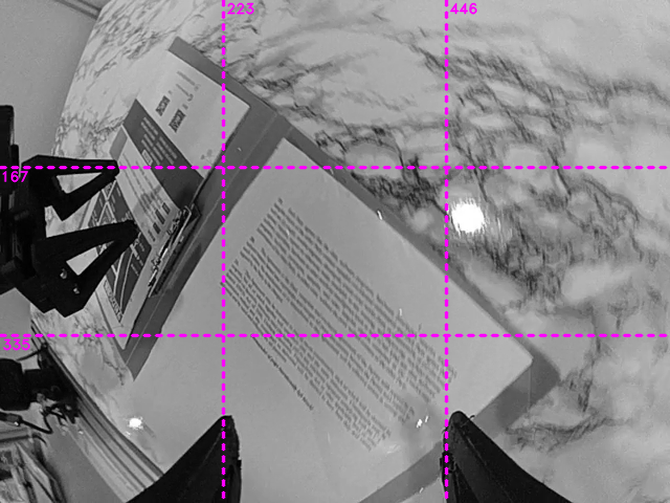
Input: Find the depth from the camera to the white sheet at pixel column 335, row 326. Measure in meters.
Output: Close to 0.217 m.
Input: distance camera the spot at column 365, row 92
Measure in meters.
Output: 0.220 m or so.
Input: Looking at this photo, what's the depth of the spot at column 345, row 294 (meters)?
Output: I'd say 0.216 m.
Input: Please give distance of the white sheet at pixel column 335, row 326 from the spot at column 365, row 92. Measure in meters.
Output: roughly 0.152 m
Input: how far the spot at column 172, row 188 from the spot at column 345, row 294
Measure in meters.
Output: My estimate is 0.203 m.
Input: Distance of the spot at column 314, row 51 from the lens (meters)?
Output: It's roughly 0.244 m from the lens.
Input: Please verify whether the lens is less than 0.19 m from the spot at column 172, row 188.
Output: Nope
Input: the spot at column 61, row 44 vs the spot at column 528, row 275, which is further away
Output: The spot at column 61, row 44 is the farther one.
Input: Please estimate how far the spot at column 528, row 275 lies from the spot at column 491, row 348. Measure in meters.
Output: ~0.043 m
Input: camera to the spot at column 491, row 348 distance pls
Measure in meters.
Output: The depth is 0.173 m.
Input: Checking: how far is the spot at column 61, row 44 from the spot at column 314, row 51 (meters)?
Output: Looks like 0.722 m.
